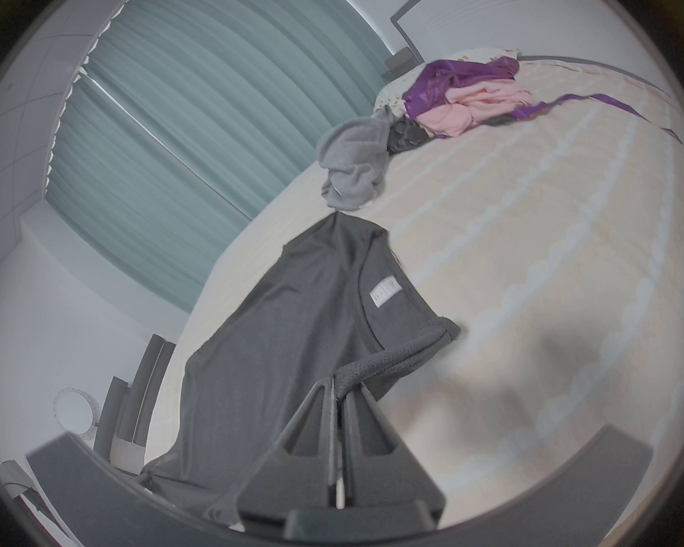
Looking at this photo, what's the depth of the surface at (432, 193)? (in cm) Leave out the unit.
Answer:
24.1
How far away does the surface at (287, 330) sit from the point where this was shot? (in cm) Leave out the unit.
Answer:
25.5
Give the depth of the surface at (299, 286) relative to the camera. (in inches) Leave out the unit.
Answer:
11.5
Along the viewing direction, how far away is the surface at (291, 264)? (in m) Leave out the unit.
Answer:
0.337
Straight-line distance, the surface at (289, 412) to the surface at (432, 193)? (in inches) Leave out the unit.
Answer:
12.4
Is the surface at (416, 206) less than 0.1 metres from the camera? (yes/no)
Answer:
No
